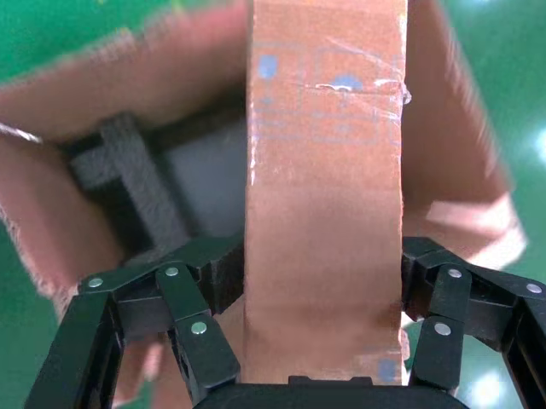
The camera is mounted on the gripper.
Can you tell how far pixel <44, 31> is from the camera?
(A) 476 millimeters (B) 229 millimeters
A
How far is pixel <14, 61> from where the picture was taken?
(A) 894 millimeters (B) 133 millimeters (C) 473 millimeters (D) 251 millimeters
C
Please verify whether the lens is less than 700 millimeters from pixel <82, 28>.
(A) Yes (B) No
A
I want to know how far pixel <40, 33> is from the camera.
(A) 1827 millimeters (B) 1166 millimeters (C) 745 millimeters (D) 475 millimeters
D
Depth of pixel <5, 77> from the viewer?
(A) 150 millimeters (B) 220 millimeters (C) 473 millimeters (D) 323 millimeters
C
